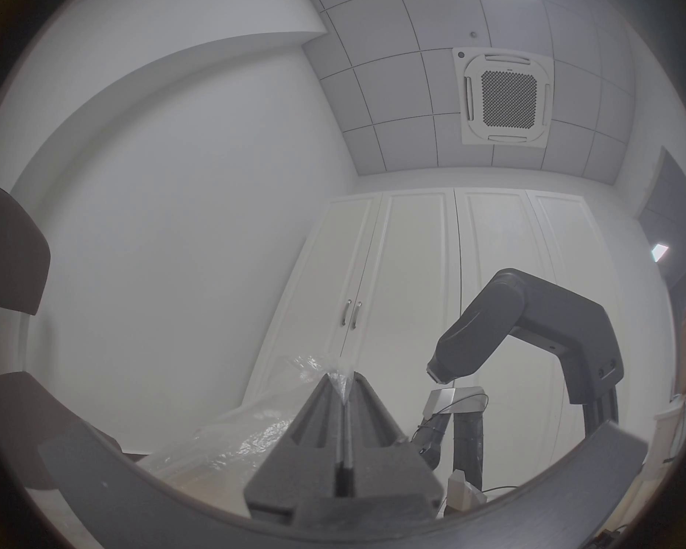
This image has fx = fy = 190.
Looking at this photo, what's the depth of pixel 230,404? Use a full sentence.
The camera sees pixel 230,404 at a depth of 83.6 centimetres.

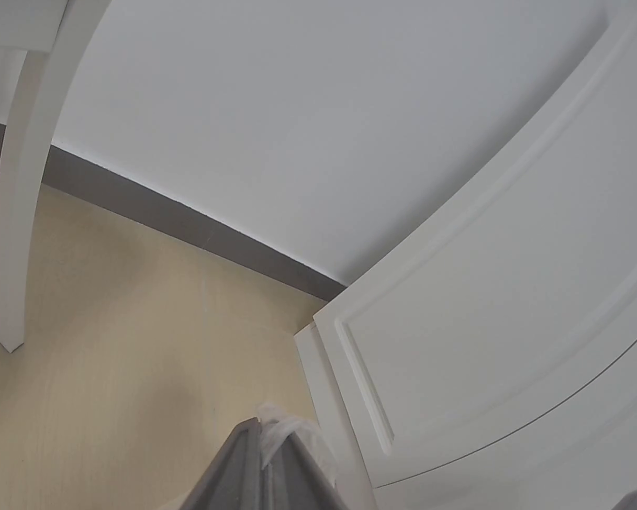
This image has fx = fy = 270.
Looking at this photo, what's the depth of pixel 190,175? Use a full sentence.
The camera sees pixel 190,175 at a depth of 52.2 centimetres.

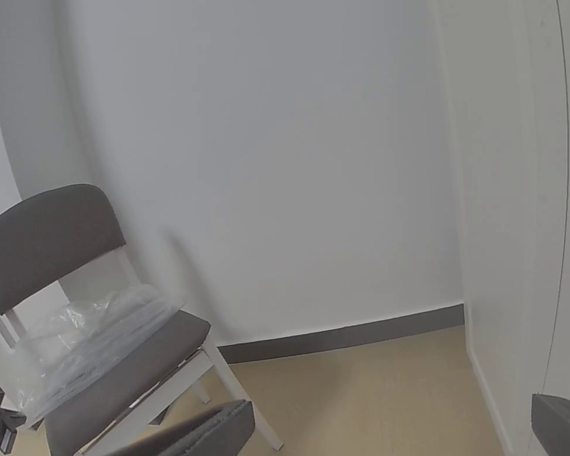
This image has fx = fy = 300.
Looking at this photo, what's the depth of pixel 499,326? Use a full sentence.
The camera sees pixel 499,326 at a depth of 37.2 centimetres.

